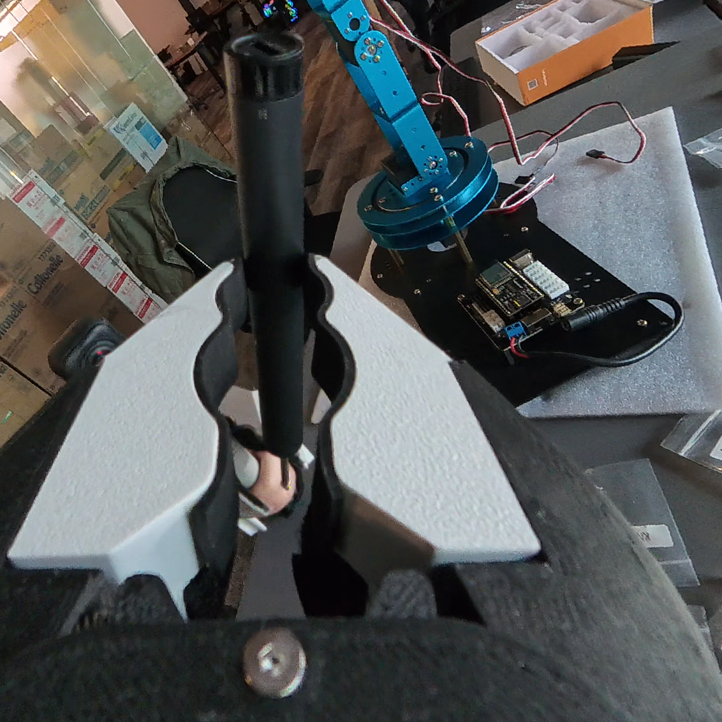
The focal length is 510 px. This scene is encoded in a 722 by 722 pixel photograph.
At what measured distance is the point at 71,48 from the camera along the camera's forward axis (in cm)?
279.2

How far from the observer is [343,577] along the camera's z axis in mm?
341

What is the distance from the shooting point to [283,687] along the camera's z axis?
0.055m

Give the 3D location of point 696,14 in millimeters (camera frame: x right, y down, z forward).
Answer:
(730, -776, 1189)

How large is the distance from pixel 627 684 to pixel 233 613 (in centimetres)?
35.7

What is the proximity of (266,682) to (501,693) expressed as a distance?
0.023 metres

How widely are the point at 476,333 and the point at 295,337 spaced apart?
0.275 m

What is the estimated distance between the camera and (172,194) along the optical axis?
171.9 cm

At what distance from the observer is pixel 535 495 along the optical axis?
78mm

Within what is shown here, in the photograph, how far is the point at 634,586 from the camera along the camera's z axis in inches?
2.73

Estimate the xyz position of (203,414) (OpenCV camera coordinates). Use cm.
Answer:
(-2.6, 0.8, 8.2)

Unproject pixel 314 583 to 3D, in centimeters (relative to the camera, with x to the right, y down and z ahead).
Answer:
(-3.4, 14.0, 34.9)

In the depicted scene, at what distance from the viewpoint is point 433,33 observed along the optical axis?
8.343ft

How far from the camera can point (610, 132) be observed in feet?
1.616

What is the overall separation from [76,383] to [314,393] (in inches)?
14.93

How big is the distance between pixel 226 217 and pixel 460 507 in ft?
6.299

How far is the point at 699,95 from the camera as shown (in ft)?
1.557
